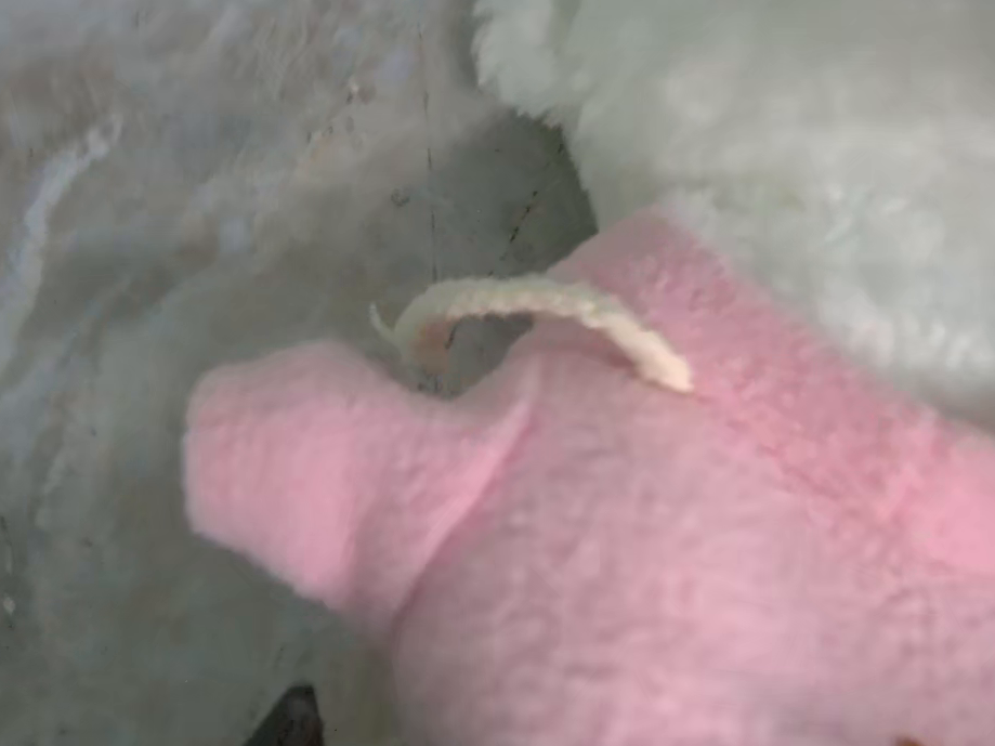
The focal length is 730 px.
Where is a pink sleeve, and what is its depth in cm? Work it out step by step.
Location: (338, 470)
Opposite edges: (194, 391), (447, 533)
Span in the image = sqrt((447 - 194)^2 + (533 - 391)^2) = 290 px
Actual span ≈ 3.3 cm
Distance = focal length * actual span / span in the image = 730 * 3.3 / 290 = 8.3 cm
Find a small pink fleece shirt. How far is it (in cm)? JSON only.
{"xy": [720, 605], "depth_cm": 7.2}
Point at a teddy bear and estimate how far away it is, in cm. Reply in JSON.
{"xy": [807, 637], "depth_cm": 7.3}
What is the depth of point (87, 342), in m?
0.162
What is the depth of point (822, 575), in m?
0.077
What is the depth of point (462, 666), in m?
0.069
